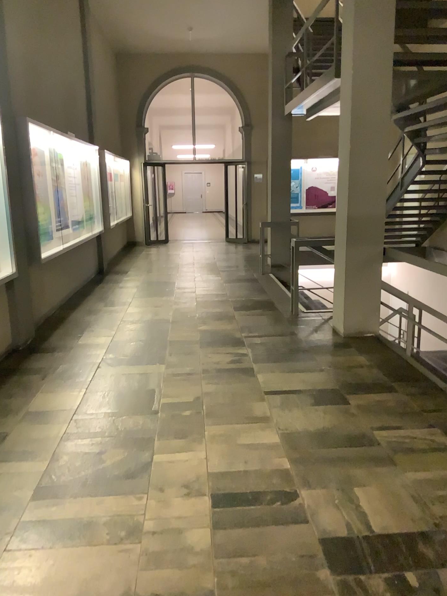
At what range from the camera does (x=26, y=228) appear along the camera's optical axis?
4676 mm

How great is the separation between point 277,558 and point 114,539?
2.34ft

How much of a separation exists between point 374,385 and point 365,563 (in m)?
1.95

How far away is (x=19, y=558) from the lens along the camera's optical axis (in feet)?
6.87

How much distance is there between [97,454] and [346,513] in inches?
55.7

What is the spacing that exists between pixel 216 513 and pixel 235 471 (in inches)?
14.8

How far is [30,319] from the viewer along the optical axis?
484 cm

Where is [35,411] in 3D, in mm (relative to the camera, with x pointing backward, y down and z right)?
(-3477, 783, -1293)

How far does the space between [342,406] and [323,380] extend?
482 millimetres

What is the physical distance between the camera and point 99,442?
303 cm

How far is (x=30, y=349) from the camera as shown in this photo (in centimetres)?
480

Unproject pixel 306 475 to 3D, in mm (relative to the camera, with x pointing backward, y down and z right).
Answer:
(-2653, 933, 435)

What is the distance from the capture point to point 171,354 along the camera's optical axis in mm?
4603

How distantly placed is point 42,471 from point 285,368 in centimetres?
212

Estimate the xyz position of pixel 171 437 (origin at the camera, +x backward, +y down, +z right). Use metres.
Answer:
(-3.08, 0.85, -0.32)

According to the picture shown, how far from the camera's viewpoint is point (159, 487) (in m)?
2.58

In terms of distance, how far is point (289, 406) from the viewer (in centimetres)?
350

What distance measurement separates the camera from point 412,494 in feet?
8.11
